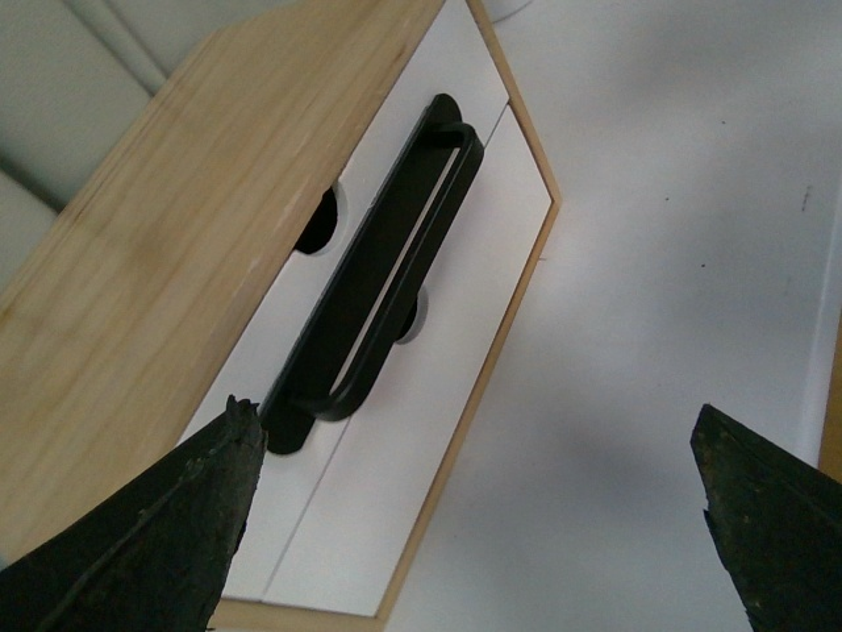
> Find the depth of the spot at (x=401, y=140). Reply in plain English.
About 0.264 metres from the camera.
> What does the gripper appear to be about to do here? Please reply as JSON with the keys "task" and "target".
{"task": "possibly reaching for or pulling a handle", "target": "black bar handle"}
> Gripper needs to face the spot at (x=401, y=140). What's the shift across and up/down? Reply in plain English.
Needs 0.019 metres left and 0.015 metres up to point at the spot at (x=401, y=140).
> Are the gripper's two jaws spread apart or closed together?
The two jaws are spread apart.
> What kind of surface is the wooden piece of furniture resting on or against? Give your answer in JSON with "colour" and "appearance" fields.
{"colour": "white", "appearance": "flat and smooth with a few small dark marks"}
